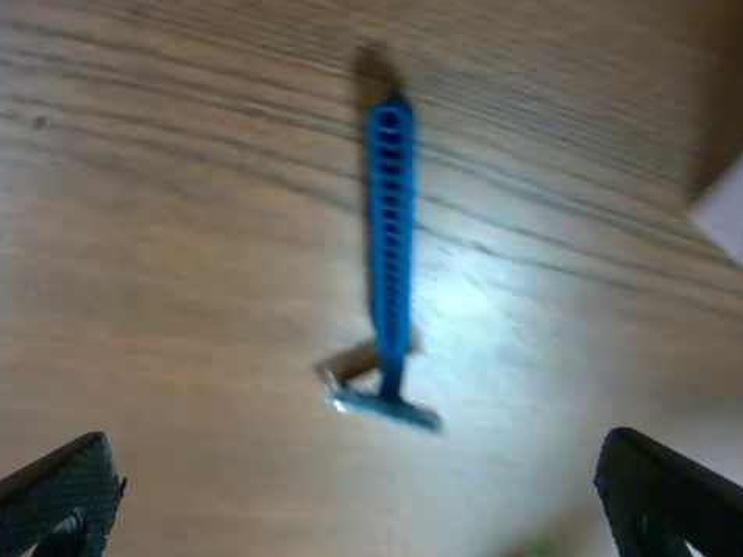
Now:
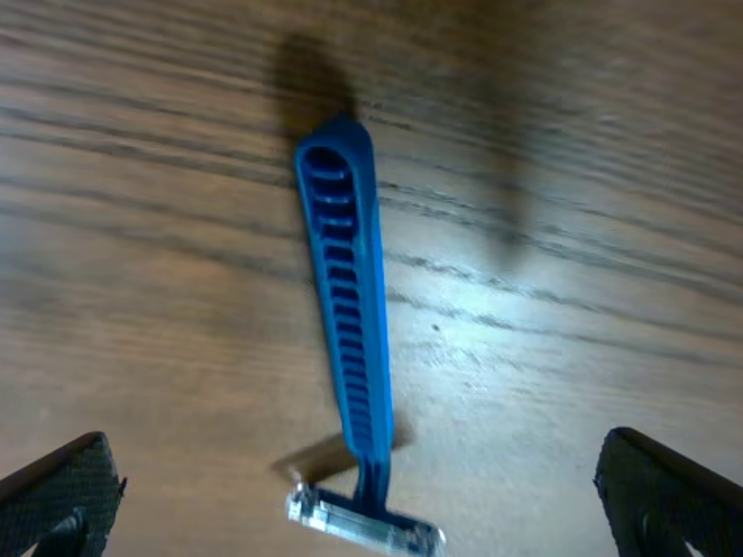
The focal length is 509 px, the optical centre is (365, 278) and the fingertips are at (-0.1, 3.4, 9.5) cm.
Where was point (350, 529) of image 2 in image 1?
[375, 410]
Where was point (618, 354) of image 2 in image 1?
[573, 281]
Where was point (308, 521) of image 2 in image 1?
[342, 406]
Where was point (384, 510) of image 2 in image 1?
[401, 401]
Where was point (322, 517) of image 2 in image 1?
[354, 402]
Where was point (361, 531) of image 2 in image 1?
[383, 411]
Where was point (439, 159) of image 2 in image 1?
[456, 127]
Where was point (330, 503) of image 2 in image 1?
[359, 393]
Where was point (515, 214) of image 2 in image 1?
[500, 167]
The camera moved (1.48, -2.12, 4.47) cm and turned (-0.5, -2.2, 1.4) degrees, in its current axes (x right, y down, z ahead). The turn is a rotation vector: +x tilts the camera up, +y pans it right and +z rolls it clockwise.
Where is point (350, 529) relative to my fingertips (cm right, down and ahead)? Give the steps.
Match in image 1: (375, 410)
Lens distortion: small
Corrected for the turn = (375, 410) rotated by (0.5, 2.2, -1.4) degrees = (398, 405)
Disparity in y = 405 - 529 = -124 px
Pixels from centre = 405 - 278 = 127 px
Depth = (focal length * move down - pixels from centre * move ahead) / disparity = (509 * (-2.12) - 127 * 4.47) / (-124) = (-1079.08 - 567.69) / (-124) = -1646.77 / (-124) = 13.3 cm
Right of the camera = (x - centre x) * depth / focal length = (350 - 365) * 13.3 / 509 = -0.4 cm
Down from the camera = (y - centre y) * depth / focal length = (529 - 278) * 13.3 / 509 = 6.6 cm
From the fingertips = (right, down, depth) - fingertips = (-0.4, 6.6, 13.3) - (-0.1, 3.4, 9.5) = (-0.3, 3.2, 3.8) cm
Between the fingers? no
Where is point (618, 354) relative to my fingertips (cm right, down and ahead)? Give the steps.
Match in image 1: (573, 281)
Lens distortion: small
Corrected for the turn = (573, 281) rotated by (0.5, 2.2, -1.4) degrees = (596, 271)
Disparity in y = 271 - 354 = -83 px
Pixels from centre = 271 - 278 = -7 px
Depth = (focal length * move down - pixels from centre * move ahead) / disparity = (509 * (-2.12) - (-7) * 4.47) / (-83) = (-1079.08 - (-31.29)) / (-83) = -1047.79 / (-83) = 12.6 cm
Right of the camera = (x - centre x) * depth / focal length = (618 - 365) * 12.6 / 509 = 6.3 cm
Down from the camera = (y - centre y) * depth / focal length = (354 - 278) * 12.6 / 509 = 1.9 cm
From the fingertips = (right, down, depth) - fingertips = (6.3, 1.9, 12.6) - (-0.1, 3.4, 9.5) = (6.4, -1.5, 3.1) cm
Between the fingers? no
